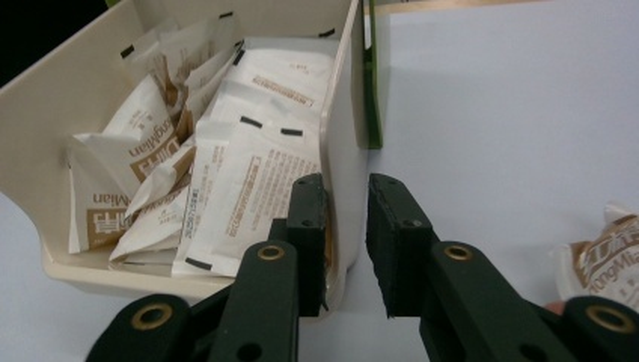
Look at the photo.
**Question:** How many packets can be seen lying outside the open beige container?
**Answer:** There is one packet outside the container.

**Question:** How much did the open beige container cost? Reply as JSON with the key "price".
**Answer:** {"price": "can't tell from the photo"}

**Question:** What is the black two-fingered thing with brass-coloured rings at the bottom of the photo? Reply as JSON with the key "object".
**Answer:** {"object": "robot gripper"}

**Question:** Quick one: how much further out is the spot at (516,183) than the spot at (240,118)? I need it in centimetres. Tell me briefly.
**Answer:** Something like 3.9 cm.

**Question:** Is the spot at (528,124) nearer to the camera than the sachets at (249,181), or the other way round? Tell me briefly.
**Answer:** The sachets at (249,181), it seems.

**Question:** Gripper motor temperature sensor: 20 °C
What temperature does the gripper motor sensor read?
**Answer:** 20 °C

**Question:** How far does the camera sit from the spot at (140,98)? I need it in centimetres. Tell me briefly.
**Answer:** Roughly 17.6 cm.

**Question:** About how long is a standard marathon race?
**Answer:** About 42.2 kilometres

